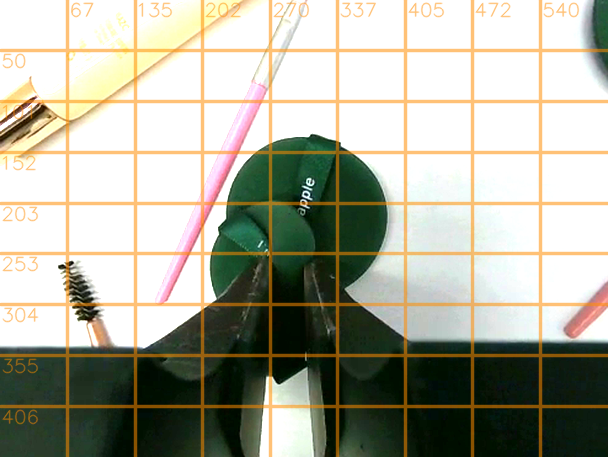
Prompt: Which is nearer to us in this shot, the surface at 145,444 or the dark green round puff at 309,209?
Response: surface at 145,444

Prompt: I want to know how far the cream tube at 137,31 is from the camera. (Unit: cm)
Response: 14.3

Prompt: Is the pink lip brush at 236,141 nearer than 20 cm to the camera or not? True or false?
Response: True.

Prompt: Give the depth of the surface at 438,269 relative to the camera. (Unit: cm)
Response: 15.7

